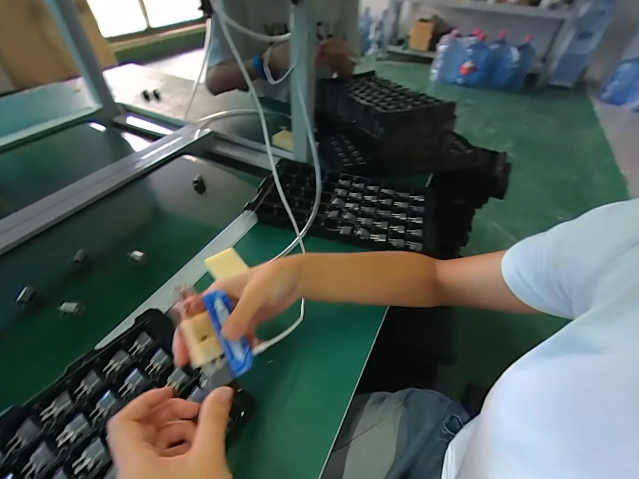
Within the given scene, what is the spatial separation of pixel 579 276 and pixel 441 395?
364 millimetres

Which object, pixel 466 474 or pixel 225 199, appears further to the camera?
pixel 225 199

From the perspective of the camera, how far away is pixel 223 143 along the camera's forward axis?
873mm

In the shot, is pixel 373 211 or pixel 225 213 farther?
pixel 225 213

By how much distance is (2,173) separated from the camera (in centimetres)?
94.0

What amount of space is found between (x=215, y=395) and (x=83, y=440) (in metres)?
0.201

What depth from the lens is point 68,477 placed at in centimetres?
29.6

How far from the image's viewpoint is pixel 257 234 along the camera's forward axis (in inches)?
23.22

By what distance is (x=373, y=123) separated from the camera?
0.683m

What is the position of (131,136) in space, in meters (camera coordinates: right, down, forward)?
(-0.563, -0.308, 0.899)

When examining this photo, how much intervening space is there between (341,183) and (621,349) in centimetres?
53.2

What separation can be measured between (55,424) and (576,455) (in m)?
0.474

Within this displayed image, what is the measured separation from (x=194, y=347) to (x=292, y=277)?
11.4 centimetres

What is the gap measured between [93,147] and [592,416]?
1.255 meters

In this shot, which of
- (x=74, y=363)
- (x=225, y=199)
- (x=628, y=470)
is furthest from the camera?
(x=225, y=199)

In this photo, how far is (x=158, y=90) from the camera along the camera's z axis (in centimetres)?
105.0

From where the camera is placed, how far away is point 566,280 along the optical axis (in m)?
0.247

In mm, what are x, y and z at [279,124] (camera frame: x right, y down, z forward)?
(-118, -336, 875)

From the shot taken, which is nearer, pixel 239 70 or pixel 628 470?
pixel 628 470

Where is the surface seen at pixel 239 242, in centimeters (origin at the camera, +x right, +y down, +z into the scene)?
(-15.7, 0.6, 58.6)

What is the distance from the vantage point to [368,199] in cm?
63.8

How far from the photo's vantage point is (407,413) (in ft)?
1.546

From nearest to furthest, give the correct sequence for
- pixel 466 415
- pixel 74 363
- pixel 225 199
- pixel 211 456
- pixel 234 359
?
pixel 211 456, pixel 234 359, pixel 74 363, pixel 466 415, pixel 225 199
